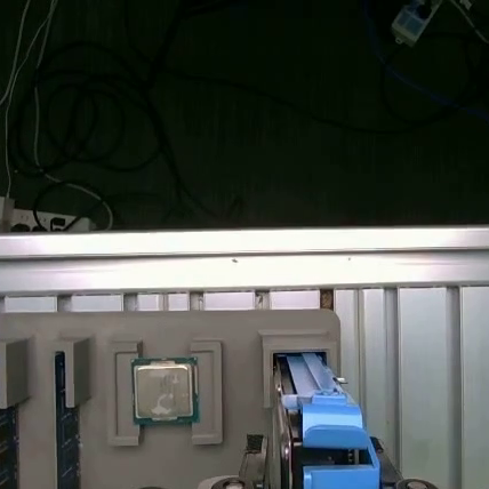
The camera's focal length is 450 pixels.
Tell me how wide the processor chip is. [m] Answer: ~0.03 meters
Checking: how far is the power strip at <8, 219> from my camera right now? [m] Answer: ~1.07 meters
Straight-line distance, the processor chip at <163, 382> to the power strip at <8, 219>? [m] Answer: ~1.03 meters
